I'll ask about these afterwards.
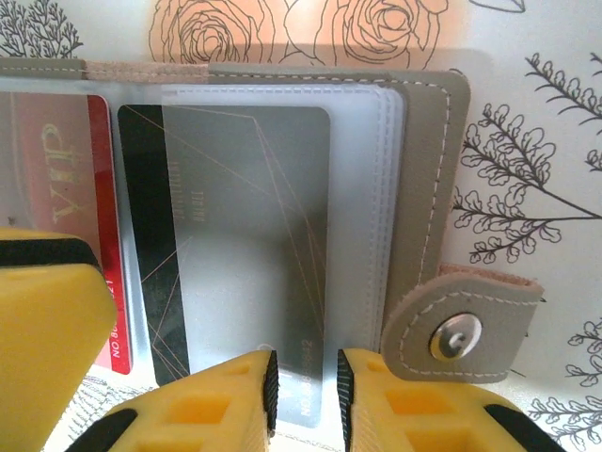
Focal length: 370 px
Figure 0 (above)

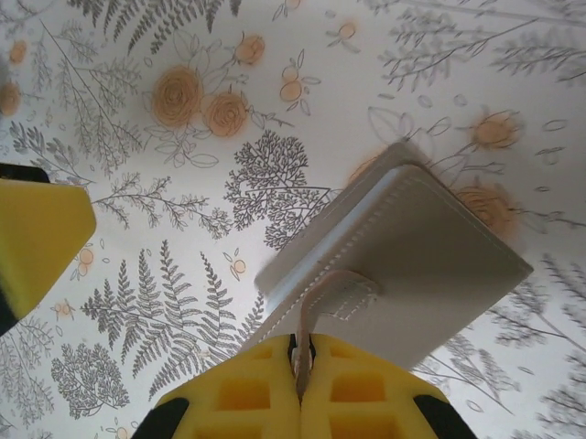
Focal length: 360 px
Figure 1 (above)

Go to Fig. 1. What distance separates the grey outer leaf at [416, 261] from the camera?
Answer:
13.0 centimeters
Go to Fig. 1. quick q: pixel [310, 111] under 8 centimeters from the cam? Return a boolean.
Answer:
false
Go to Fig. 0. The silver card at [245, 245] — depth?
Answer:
8.9 centimeters
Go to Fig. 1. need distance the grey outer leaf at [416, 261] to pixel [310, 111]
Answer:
10.3 centimeters
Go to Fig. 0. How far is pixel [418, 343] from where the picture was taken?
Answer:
7.0 centimeters
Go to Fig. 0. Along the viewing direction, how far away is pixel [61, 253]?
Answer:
9.5 centimeters
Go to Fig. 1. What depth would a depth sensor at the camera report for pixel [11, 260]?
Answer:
8.6 centimeters
